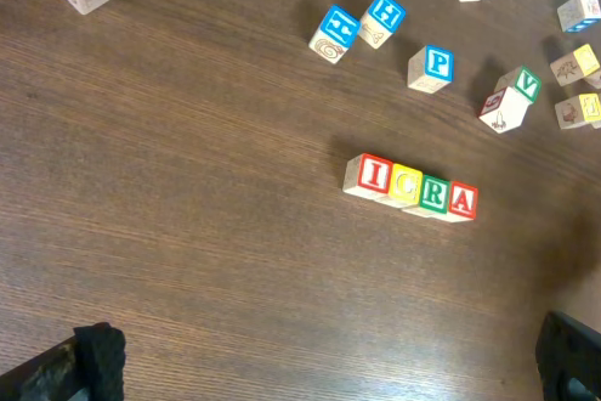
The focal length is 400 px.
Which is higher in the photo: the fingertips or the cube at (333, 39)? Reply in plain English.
The cube at (333, 39) is higher in the photo.
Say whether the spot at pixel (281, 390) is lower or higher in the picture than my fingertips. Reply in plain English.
In the picture, the spot at pixel (281, 390) appears lower than the fingertips.
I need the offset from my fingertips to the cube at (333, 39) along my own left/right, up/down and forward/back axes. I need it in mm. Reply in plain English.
To bring the fingertips to the cube at (333, 39), the gripper must move 13 mm to the right, 50 mm up and 290 mm forward.
